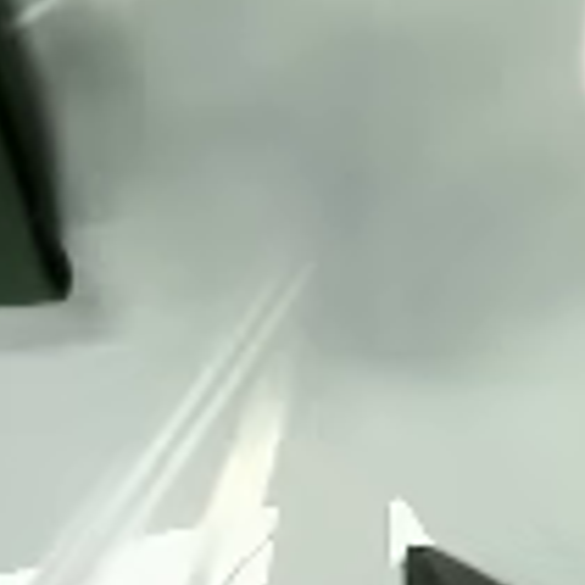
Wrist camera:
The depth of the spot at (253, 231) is 19 centimetres.
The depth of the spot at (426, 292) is 19 centimetres.
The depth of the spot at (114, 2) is 18 centimetres.
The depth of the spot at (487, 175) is 17 centimetres.
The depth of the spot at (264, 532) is 22 centimetres.
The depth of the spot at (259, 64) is 18 centimetres.
